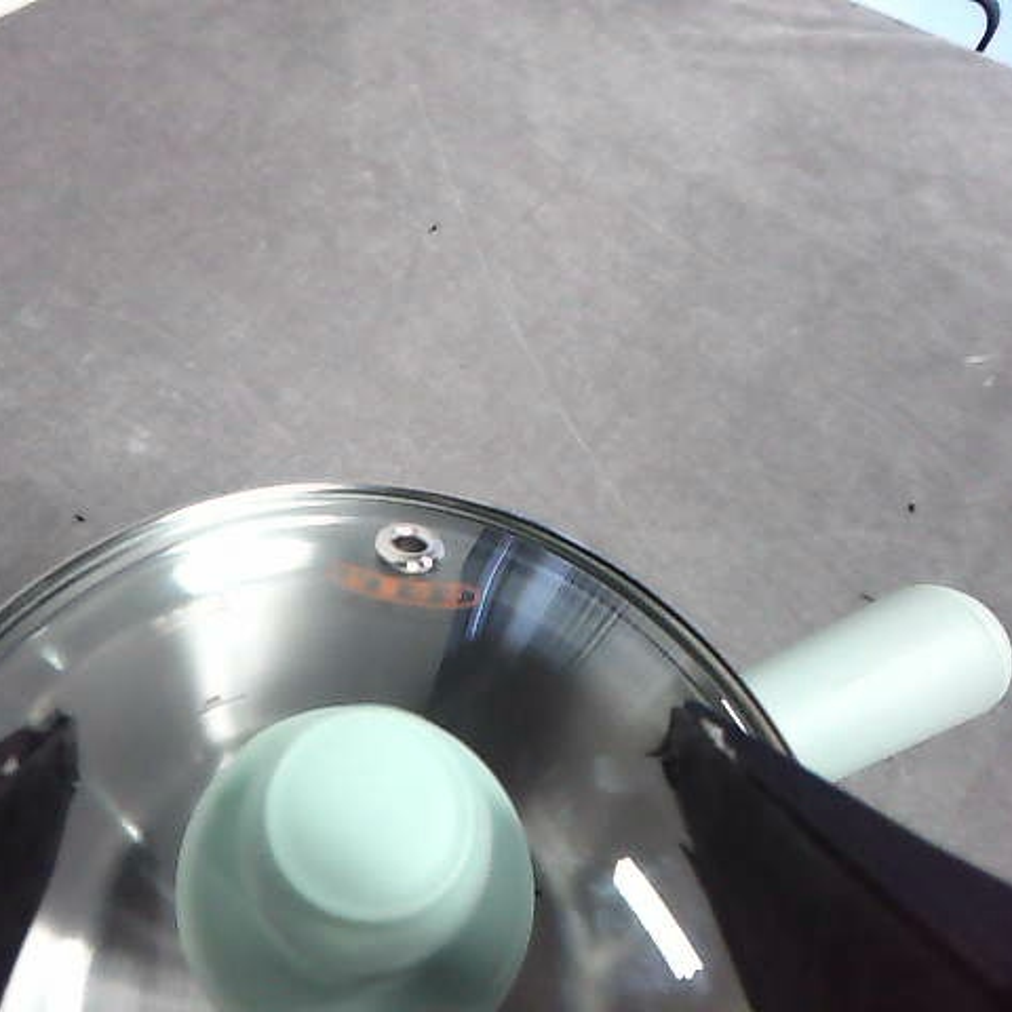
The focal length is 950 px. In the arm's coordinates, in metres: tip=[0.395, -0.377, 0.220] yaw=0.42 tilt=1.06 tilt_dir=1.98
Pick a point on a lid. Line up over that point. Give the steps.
Lid: pixel (239, 612)
Spot straight below the gripper: (382, 736)
Gap right in the picture ~ -0.025 m
Gap up in the picture ~ 0.042 m
Picture right, in the arm's axes = (cos(yaw), sin(yaw)) = (cos(0.42), sin(0.42)) = (0.913, 0.408)
Picture up, in the arm's axes = (-sin(yaw), cos(yaw)) = (-0.408, 0.913)
Move = gap right * picture right + gap up * picture up = -0.025 * (0.913, 0.408) + 0.042 * (-0.408, 0.913) = (-0.040, 0.028) m
Target = tip + move = (0.395, -0.377) + (-0.040, 0.028) = (0.355, -0.349) m
Distance to move = sqrt((-0.040)**2 + 0.028**2) = 0.049 m
Lined up before the move (within 0.02 m)? 0.049 >= 0.02, so no
